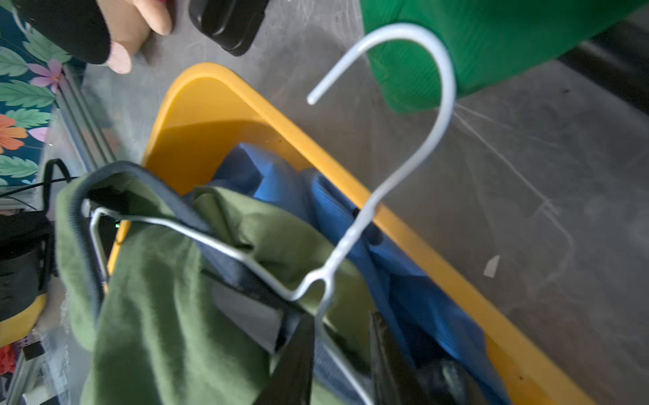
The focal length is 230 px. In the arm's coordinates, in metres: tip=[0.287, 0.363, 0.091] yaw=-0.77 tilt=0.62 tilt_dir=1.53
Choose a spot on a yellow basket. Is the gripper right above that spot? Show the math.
Yellow basket: pixel (215, 114)
Spot straight below the gripper: (336, 326)
Offset right in the picture ≈ -0.116 m
Offset up in the picture ≈ 0.106 m
Picture right, in the arm's axes = (cos(yaw), sin(yaw)) = (cos(-0.77), sin(-0.77)) = (0.718, -0.696)
Picture up, in the arm's axes = (-sin(yaw), cos(yaw)) = (0.696, 0.718)
Move = offset right × picture right + offset up × picture up = -0.116 × (0.718, -0.696) + 0.106 × (0.696, 0.718) = (-0.010, 0.157) m
New position = tip + move = (0.287, 0.363) + (-0.010, 0.157) = (0.277, 0.520) m
Distance to move = √((-0.010)² + 0.157²) = 0.157 m
Lined up (within 0.02 m)? 0.157 ≥ 0.02, so no
